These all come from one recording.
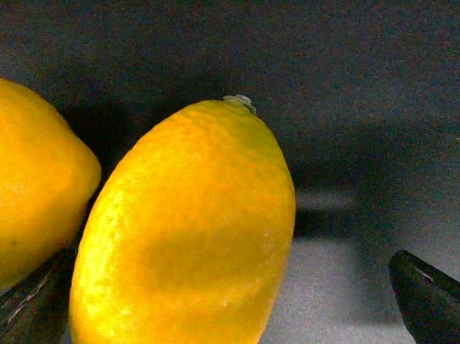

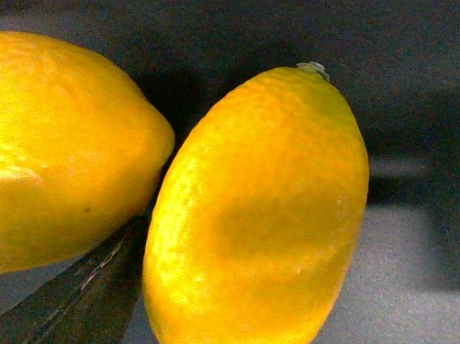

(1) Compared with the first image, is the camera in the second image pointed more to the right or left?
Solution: left
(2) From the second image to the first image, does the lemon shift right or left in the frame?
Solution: left
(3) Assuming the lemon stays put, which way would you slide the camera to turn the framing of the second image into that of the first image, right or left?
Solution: right
